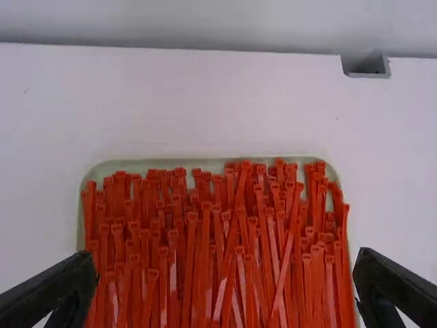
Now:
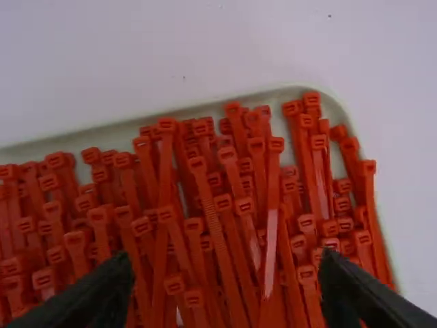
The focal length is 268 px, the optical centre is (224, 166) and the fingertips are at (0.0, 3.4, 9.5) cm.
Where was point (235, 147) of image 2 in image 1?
[279, 183]
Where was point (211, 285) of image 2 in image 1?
[256, 255]
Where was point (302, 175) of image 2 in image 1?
[310, 205]
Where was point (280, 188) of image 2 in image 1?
[298, 210]
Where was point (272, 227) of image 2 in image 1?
[292, 230]
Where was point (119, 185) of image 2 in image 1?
[211, 192]
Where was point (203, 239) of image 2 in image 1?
[257, 229]
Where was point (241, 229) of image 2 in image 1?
[276, 228]
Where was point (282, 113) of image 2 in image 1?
[303, 169]
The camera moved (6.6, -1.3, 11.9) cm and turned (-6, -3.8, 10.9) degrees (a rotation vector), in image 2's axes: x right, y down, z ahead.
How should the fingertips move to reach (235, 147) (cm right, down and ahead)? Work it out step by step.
Same point in image 1: (279, 183)
Lens distortion: small
With the camera's turn undone = (279, 183) rotated by (6, 3.8, -10.9) degrees = (297, 143)
Disparity in x = 297 - 235 = 62 px
Pixels from centre = 297 - 224 = 73 px
Depth = (focal length × move right - pixels from centre × move ahead) / disparity = (268 × 6.6 - 73 × 11.9) / 62 = (1768.8 - 868.7) / 62 = 900.1 / 62 = 14.5 cm
Right of the camera = (x - centre x) × depth / focal length = (235 - 224) × 14.5 / 268 = 0.6 cm
Down from the camera = (y - centre y) × depth / focal length = (147 - 166) × 14.5 / 268 = -1.0 cm
Offset = (right, down, depth) - fingertips = (0.6, -1.0, 14.5) - (0.0, 3.4, 9.5) = (0.6, -4.4, 5.0) cm
Is that point where the fingertips would close? no
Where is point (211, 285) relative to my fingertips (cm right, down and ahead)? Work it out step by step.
Same point in image 1: (256, 255)
Lens distortion: small
With the camera's turn undone = (256, 255) rotated by (6, 3.8, -10.9) degrees = (286, 217)
Disparity in x = 286 - 211 = 75 px
Pixels from centre = 286 - 224 = 62 px
Depth = (focal length × move right - pixels from centre × move ahead) / disparity = (268 × 6.6 - 62 × 11.9) / 75 = (1768.8 - 737.8) / 75 = 1031 / 75 = 13.7 cm
Right of the camera = (x - centre x) × depth / focal length = (211 - 224) × 13.7 / 268 = -0.7 cm
Down from the camera = (y - centre y) × depth / focal length = (285 - 166) × 13.7 / 268 = 6.1 cm
Offset = (right, down, depth) - fingertips = (-0.7, 6.1, 13.7) - (0.0, 3.4, 9.5) = (-0.7, 2.7, 4.2) cm
Is that point where the fingertips would close? no
